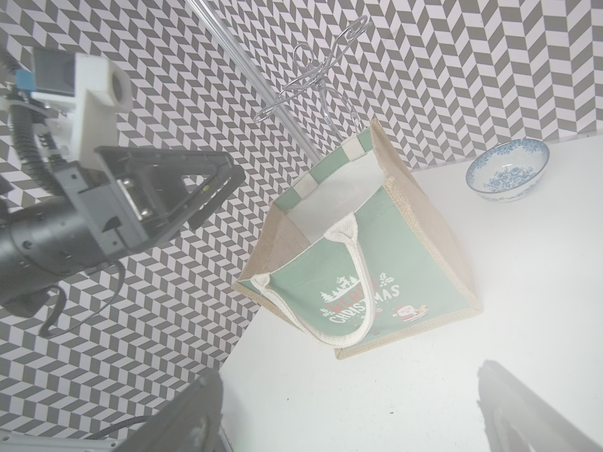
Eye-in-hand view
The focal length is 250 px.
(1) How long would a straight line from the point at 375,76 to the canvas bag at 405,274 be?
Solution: I'd say 46.1 cm.
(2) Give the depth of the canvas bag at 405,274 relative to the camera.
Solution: Somewhere near 29.6 cm.
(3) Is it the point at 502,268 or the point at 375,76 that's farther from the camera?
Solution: The point at 375,76, it's more distant.
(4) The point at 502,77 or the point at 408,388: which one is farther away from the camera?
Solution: The point at 502,77, by depth.
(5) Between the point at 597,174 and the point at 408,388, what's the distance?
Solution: Looks like 41.3 cm.
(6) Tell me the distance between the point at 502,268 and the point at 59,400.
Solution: Somewhere around 88.3 cm.
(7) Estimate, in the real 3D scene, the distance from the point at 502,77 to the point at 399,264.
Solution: I'd say 38.9 cm.
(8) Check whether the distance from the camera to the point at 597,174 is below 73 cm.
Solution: Yes
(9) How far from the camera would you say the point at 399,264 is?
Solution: 28.9 cm from the camera.
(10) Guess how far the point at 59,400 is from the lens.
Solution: The depth is 58.3 cm.
